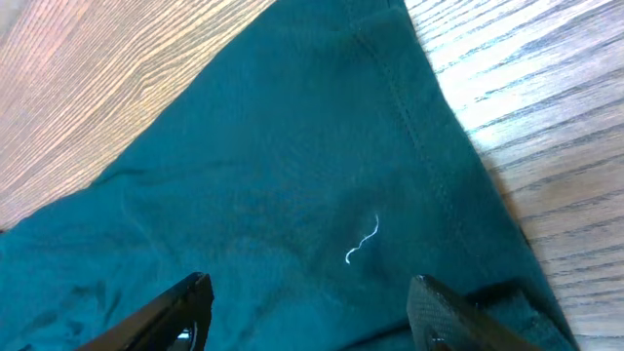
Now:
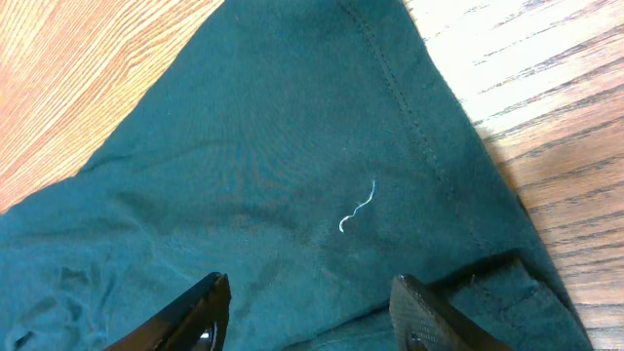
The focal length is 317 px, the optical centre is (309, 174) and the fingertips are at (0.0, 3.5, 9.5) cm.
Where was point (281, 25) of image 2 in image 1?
[300, 57]
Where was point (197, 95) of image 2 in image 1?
[213, 116]
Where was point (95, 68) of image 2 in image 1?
[109, 87]
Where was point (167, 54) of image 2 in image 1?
[181, 77]
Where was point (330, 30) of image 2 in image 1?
[347, 65]
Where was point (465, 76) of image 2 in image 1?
[467, 111]
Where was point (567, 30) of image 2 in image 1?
[564, 73]
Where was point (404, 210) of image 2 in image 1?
[410, 241]
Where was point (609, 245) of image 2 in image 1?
[607, 278]
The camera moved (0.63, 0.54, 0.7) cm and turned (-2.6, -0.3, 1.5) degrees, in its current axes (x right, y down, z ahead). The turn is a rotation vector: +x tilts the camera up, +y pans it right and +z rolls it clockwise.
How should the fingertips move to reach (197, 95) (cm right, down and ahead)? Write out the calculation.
In image 1: (213, 116)
Lens distortion: small, but the point shifts too little to triangulate reliably
Estimated depth ≈ 20.5 cm
Right of the camera = (x - centre x) × depth / focal length = (197 - 309) × 20.5 / 317 = -7.2 cm
Down from the camera = (y - centre y) × depth / focal length = (95 - 174) × 20.5 / 317 = -5.1 cm
Offset = (right, down, depth) - fingertips = (-7.2, -5.1, 20.5) - (0.0, 3.5, 9.5) = (-7.2, -8.6, 11.0) cm
Between the fingers? no
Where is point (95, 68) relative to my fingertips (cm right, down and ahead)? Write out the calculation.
In image 1: (109, 87)
Lens distortion: small, but the point shifts too little to triangulate reliably
Estimated depth ≈ 25.8 cm
Right of the camera ≈ -17.6 cm
Down from the camera ≈ -8.7 cm
Offset = (right, down, depth) - fingertips = (-17.6, -8.7, 25.8) - (0.0, 3.5, 9.5) = (-17.6, -12.2, 16.3) cm
Between the fingers? no
